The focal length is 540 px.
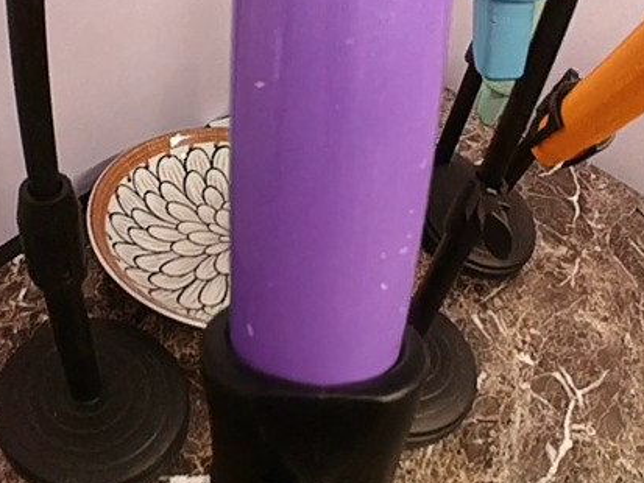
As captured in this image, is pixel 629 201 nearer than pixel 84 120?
No

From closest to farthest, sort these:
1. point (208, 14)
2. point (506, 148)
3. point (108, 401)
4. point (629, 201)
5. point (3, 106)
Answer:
point (506, 148), point (108, 401), point (3, 106), point (208, 14), point (629, 201)

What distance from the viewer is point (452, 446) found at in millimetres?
294

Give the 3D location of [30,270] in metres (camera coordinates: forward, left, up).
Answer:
(0.177, 0.108, -0.010)

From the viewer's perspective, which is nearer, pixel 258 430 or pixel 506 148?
pixel 258 430

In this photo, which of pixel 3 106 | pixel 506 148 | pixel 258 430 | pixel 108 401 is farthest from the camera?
pixel 3 106

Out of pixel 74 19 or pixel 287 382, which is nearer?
pixel 287 382

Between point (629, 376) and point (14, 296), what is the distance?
0.450m

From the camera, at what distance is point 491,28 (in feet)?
0.595

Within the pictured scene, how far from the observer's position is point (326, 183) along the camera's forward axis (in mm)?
72

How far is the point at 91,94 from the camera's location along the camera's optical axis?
0.360 metres

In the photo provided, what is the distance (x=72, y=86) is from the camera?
33.9 centimetres

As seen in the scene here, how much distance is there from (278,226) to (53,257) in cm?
13.1

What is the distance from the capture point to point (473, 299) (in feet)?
1.284

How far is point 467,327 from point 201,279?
187mm

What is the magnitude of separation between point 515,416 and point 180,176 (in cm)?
29.6

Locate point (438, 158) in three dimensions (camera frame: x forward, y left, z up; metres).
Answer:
(0.470, -0.105, 0.075)

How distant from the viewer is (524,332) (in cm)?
37.7

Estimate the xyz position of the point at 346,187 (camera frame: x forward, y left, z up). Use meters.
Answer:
(0.072, -0.003, 0.007)

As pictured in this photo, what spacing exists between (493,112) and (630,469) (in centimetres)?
28.1

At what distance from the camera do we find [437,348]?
325 mm

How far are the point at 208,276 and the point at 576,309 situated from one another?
0.297 metres

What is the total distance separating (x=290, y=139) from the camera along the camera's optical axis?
71mm
